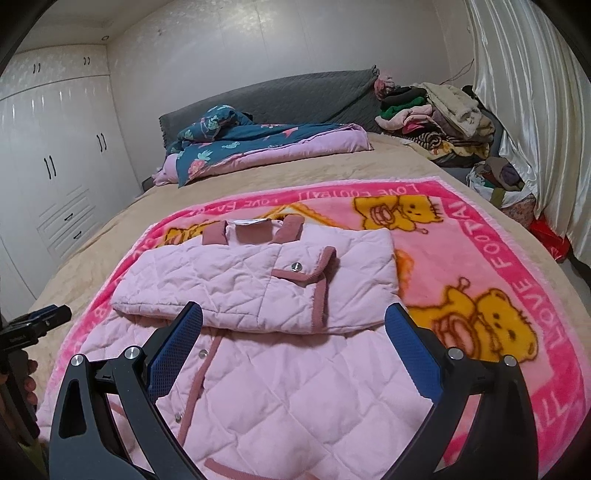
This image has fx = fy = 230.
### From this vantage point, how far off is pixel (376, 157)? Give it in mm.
1017

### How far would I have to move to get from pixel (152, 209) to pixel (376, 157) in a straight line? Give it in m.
1.185

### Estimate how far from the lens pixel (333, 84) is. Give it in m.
1.627

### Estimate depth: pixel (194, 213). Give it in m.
0.725

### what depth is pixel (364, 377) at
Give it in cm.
20.0

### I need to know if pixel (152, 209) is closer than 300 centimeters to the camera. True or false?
true

